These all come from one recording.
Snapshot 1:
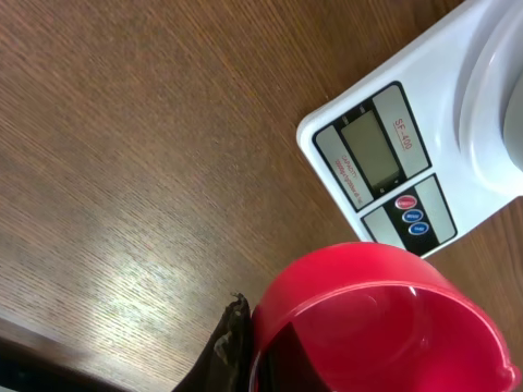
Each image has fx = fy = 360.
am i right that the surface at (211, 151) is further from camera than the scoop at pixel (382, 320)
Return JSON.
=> {"answer": true}
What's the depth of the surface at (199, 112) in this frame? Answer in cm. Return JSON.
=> {"answer_cm": 18.7}
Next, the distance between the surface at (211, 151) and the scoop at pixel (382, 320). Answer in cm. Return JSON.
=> {"answer_cm": 13.3}
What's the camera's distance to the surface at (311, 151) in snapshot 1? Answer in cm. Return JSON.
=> {"answer_cm": 20.1}
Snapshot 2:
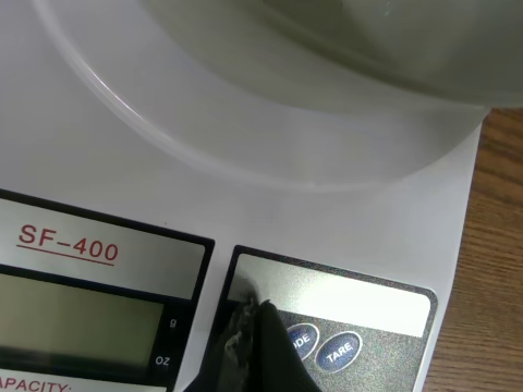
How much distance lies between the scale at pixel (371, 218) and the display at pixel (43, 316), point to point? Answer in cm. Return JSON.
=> {"answer_cm": 9.1}
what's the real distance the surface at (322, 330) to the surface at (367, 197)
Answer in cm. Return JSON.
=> {"answer_cm": 4.2}
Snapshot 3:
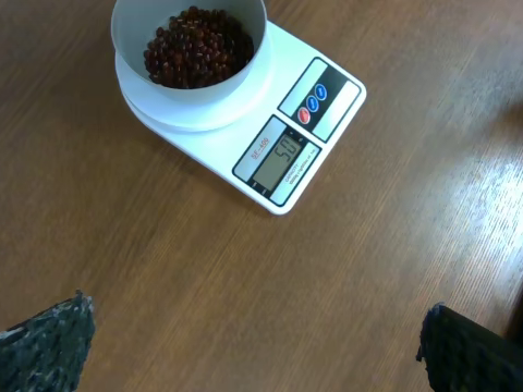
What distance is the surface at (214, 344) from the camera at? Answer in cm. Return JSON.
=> {"answer_cm": 30.2}
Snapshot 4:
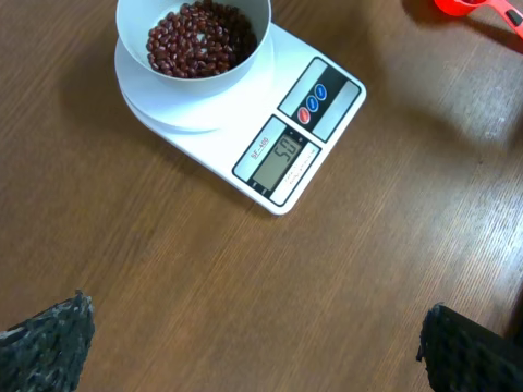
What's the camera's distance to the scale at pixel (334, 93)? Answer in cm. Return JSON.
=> {"answer_cm": 33.5}
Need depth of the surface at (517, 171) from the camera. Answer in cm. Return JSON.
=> {"answer_cm": 34.0}
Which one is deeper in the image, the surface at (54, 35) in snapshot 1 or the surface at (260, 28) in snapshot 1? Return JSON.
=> {"answer": "surface at (260, 28) in snapshot 1"}
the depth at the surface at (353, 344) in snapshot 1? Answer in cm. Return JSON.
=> {"answer_cm": 10.0}
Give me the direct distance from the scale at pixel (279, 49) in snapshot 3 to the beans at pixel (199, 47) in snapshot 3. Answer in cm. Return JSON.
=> {"answer_cm": 7.8}
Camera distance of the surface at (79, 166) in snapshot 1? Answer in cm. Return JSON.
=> {"answer_cm": 18.2}
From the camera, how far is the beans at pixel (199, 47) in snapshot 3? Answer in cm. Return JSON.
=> {"answer_cm": 30.8}
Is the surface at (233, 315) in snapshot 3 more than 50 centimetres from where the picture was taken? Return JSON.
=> {"answer": false}
